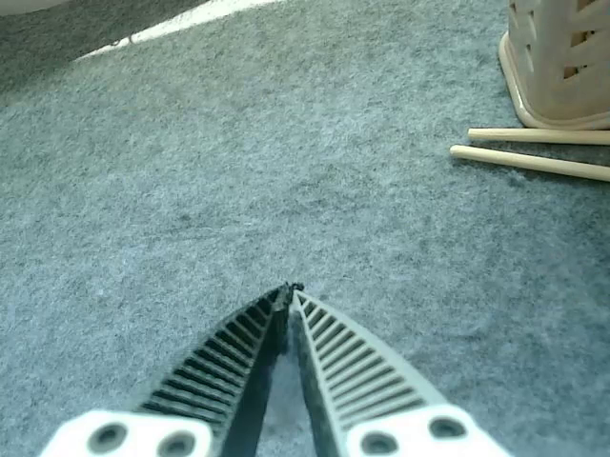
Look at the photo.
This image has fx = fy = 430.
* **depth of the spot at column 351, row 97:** 24 centimetres.
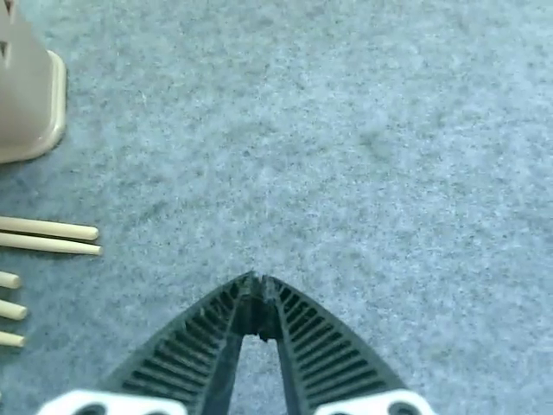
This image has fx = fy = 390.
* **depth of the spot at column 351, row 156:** 20 centimetres.
